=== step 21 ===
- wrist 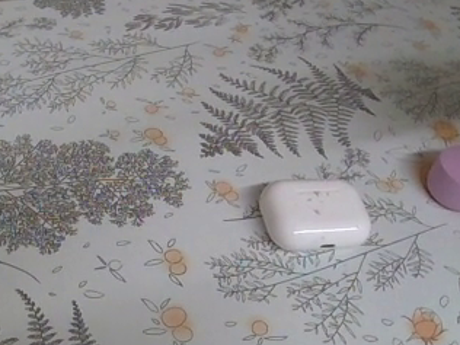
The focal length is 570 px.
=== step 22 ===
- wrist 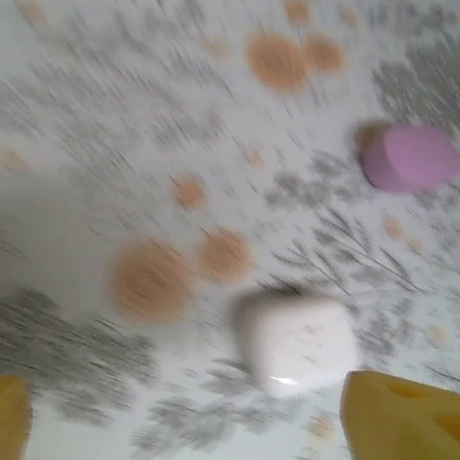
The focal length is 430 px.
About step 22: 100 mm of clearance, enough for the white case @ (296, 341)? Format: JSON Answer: {"estimate": true}
